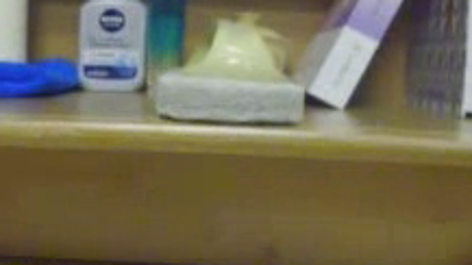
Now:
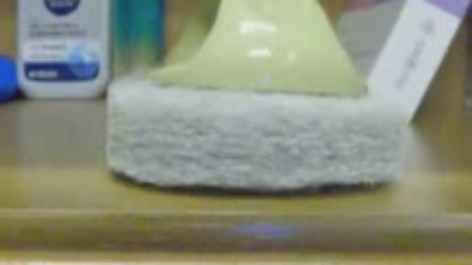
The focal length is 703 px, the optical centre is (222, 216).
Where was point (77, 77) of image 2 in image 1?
[121, 76]
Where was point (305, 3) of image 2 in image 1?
[263, 41]
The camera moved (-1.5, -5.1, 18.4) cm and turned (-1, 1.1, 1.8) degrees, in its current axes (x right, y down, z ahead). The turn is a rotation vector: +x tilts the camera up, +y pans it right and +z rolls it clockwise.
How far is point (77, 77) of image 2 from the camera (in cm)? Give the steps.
Match in image 1: (121, 76)
Lens distortion: too large to triangulate
Estimated depth ≈ 42.9 cm
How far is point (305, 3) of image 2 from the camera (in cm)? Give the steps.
Match in image 1: (263, 41)
Lens distortion: too large to triangulate
Estimated depth ≈ 16.4 cm
